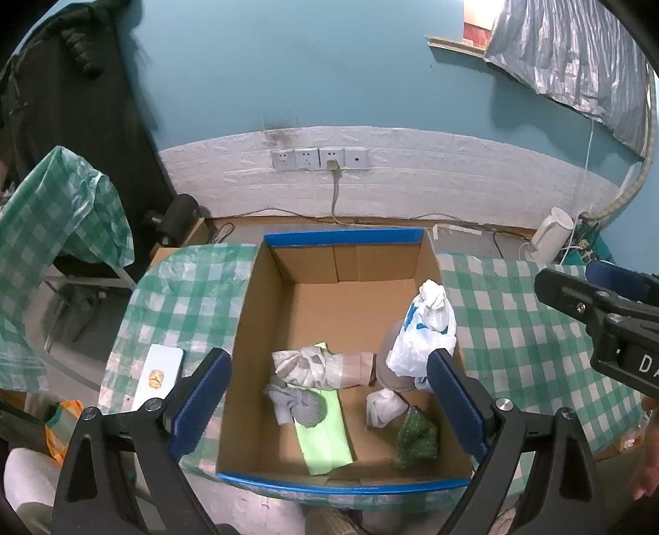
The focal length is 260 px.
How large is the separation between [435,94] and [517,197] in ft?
1.782

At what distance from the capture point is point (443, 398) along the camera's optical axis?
0.088 m

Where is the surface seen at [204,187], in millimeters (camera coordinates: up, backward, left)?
(343, -969, 525)

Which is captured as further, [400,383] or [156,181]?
[156,181]

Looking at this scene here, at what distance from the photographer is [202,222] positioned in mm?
993

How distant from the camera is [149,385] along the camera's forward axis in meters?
0.309

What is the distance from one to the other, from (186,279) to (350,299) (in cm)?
31.6

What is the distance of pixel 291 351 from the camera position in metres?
0.305

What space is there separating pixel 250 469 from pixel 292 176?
0.898m

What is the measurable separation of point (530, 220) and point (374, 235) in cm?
102.6

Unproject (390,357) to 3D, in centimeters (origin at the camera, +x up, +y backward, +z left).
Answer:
(-8.1, -22.0, -5.5)

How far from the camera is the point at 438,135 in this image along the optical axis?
2.361ft

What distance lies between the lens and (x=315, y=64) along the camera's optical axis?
0.585m

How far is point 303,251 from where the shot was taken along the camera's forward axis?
0.373m

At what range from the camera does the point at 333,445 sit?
0.255 metres

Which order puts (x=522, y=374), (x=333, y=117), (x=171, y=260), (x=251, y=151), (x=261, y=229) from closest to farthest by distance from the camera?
(x=522, y=374), (x=171, y=260), (x=333, y=117), (x=251, y=151), (x=261, y=229)

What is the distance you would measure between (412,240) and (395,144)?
579 millimetres

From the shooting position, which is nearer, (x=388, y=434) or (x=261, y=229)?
(x=388, y=434)

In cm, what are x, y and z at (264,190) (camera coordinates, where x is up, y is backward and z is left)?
(30.6, -97.5, 25.6)

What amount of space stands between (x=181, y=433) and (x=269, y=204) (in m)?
1.035

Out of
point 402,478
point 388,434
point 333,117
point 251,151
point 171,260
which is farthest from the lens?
point 251,151

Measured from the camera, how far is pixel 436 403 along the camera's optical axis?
0.269 m

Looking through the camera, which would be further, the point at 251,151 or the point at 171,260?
the point at 251,151
